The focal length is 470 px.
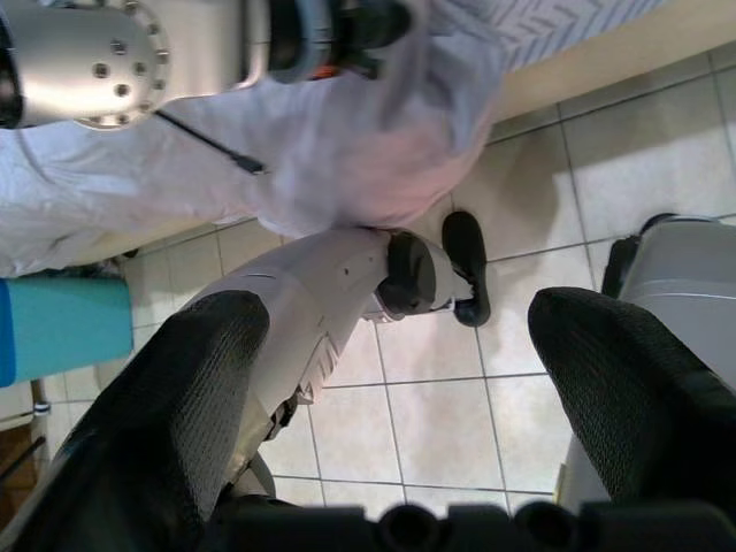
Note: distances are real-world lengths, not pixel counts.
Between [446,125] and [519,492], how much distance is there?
621mm

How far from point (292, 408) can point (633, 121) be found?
58.1 cm

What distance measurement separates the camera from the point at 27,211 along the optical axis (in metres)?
0.588

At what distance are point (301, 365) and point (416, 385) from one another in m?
0.563

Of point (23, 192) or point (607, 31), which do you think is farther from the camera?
point (23, 192)

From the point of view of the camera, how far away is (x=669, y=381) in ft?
0.208

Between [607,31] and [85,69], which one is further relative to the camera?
[607,31]

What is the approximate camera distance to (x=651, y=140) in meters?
0.597

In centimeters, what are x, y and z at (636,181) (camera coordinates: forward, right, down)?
(61.0, 35.1, -11.9)

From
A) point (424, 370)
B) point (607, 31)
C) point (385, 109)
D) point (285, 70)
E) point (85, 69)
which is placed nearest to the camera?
point (85, 69)

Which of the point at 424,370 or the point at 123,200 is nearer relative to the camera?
the point at 123,200

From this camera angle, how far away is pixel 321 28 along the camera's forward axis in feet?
0.781

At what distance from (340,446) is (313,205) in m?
0.627

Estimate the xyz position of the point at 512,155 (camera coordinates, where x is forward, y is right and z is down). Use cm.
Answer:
(67.7, 20.9, -16.9)

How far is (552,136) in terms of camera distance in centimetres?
64.9

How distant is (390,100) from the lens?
324 millimetres

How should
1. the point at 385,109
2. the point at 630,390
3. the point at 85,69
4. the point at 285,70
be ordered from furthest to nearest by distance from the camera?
the point at 385,109, the point at 285,70, the point at 85,69, the point at 630,390

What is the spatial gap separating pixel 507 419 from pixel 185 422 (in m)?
0.737

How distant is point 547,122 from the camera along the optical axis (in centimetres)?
64.9

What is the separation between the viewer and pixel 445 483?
78.9 centimetres

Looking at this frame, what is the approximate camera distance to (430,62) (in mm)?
334

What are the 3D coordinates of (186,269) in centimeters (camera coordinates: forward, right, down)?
(106.7, -41.7, -0.5)
